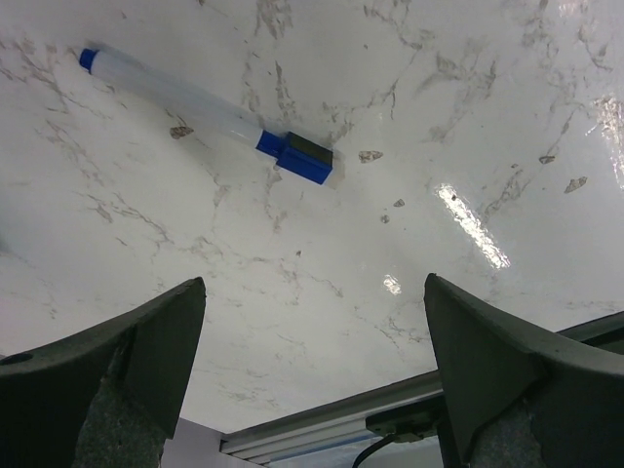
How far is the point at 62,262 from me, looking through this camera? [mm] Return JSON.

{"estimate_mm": 232}

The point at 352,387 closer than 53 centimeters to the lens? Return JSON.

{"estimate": true}

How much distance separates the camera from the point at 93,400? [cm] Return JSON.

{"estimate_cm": 7.5}

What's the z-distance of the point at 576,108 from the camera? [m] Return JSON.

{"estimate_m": 0.159}

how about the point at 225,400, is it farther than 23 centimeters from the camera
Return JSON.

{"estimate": true}

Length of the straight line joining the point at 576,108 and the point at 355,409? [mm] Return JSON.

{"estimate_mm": 333}

